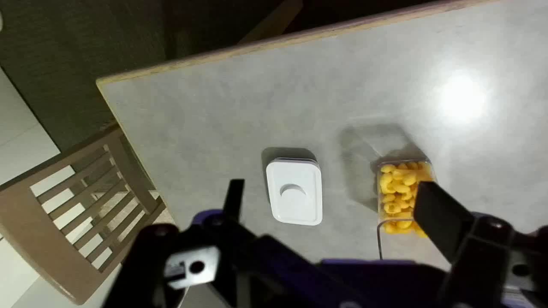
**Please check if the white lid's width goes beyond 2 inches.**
Yes

